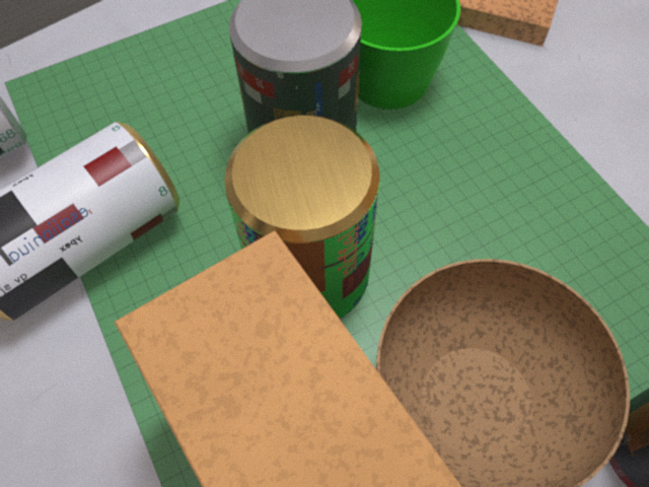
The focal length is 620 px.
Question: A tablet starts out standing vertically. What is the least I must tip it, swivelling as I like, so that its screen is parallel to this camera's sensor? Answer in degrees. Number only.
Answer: 61

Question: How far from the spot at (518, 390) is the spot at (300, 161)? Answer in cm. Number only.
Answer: 18

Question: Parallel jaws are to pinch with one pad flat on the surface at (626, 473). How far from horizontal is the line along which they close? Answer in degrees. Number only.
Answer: 0

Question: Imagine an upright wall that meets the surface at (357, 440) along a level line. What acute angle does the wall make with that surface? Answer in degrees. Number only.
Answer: 90

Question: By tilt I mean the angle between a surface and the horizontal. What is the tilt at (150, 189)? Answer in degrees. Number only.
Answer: 59

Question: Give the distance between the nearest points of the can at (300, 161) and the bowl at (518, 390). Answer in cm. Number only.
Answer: 3

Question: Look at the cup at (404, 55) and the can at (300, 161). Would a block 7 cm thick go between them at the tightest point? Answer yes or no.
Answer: yes

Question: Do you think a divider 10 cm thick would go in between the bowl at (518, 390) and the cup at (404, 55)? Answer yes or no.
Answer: yes

